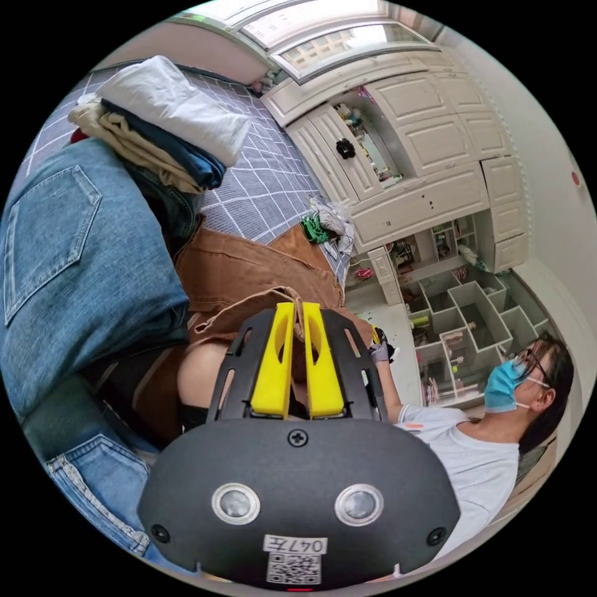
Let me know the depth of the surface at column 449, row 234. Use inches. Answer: 94.8 in
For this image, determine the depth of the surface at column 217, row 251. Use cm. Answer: 58.2 cm
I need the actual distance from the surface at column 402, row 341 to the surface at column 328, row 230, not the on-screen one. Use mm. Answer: 1886 mm
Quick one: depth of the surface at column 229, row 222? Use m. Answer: 0.688 m
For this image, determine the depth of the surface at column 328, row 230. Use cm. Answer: 175.5 cm
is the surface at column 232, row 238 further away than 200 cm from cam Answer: no
